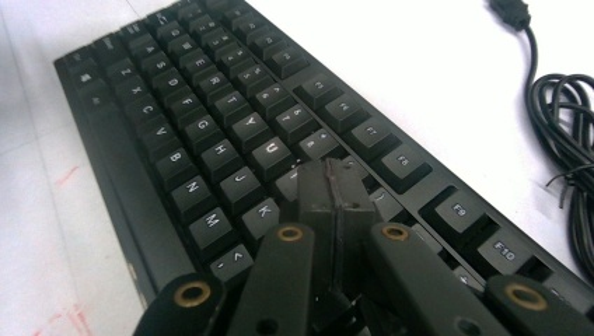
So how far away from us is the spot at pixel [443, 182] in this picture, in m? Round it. 0.12
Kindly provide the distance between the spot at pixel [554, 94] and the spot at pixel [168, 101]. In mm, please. 197
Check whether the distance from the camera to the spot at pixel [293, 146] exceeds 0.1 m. Yes
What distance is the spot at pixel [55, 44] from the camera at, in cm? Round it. 23
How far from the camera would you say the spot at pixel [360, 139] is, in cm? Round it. 13
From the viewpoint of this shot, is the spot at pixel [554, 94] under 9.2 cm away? No
